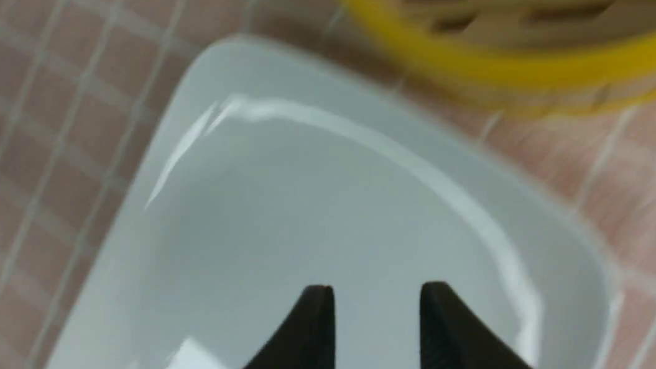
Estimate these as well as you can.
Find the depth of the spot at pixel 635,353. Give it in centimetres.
~23.1 cm

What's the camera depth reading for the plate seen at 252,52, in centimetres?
~29.7 cm

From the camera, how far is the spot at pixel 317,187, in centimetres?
~28.6 cm

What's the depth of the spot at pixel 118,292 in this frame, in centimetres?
~32.9 cm

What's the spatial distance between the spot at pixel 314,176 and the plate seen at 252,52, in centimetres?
~7.3 cm

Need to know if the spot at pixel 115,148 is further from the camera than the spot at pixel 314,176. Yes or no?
Yes

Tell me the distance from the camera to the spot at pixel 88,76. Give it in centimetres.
~38.6 cm

